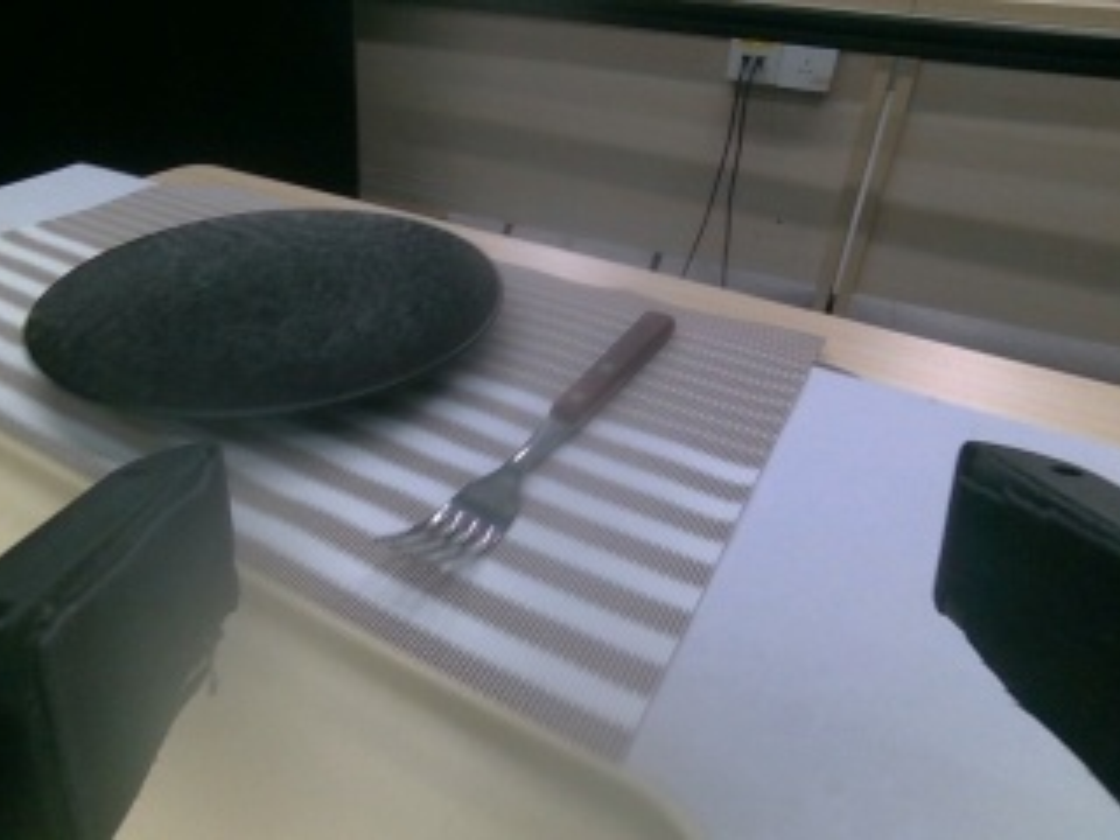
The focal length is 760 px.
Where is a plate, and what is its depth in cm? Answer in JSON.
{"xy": [274, 309], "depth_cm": 36.7}
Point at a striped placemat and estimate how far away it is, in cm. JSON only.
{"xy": [551, 624], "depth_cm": 22.1}
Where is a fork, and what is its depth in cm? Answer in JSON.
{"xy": [470, 523], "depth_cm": 25.5}
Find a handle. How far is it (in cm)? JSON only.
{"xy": [649, 334], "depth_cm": 34.8}
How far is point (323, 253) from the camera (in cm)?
41.0
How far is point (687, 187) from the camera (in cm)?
141.4
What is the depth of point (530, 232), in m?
1.593
